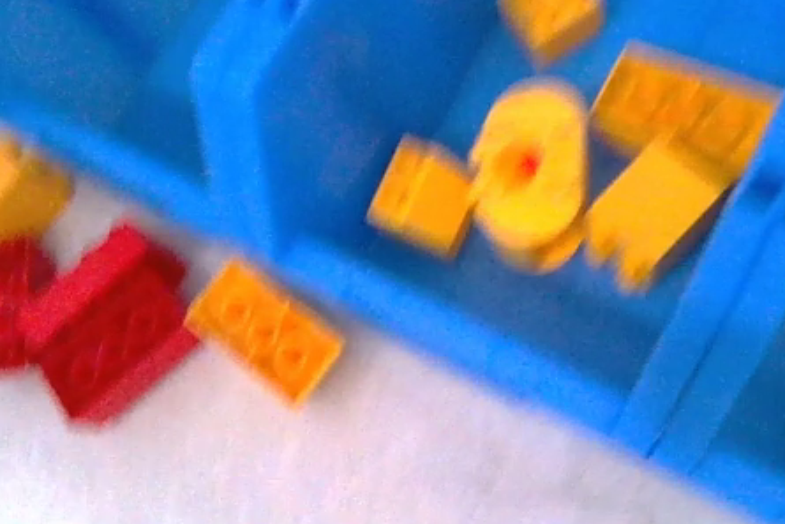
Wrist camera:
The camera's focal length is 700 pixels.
If the column index for the yellow lego seen at (274,334) were accidentally copied from the yellow brick seen at (553,4), would it be too small or too large, with columns numbered left to right?
too large
Sliding the yellow brick seen at (553,4) toward the yellow lego seen at (274,334)? Push it right or left, as the camera sees it?
left
